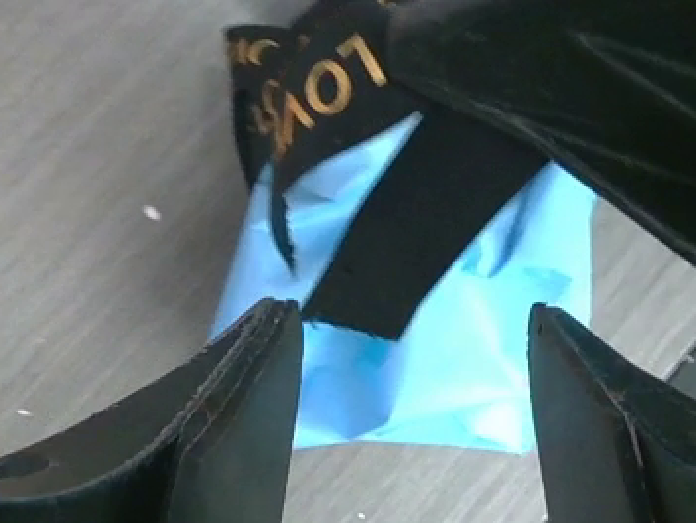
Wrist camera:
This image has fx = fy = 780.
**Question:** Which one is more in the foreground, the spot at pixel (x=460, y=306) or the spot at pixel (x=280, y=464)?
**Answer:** spot at pixel (x=280, y=464)

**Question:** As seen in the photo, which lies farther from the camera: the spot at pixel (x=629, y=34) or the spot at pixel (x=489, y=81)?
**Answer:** spot at pixel (x=489, y=81)

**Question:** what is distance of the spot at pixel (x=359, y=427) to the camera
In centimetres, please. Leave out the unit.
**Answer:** 22.6

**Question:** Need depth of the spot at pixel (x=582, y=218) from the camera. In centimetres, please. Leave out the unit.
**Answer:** 22.4

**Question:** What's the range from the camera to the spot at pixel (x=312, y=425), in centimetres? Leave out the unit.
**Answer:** 23.4

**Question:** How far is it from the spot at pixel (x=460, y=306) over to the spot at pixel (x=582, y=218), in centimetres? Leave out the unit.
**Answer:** 4.5

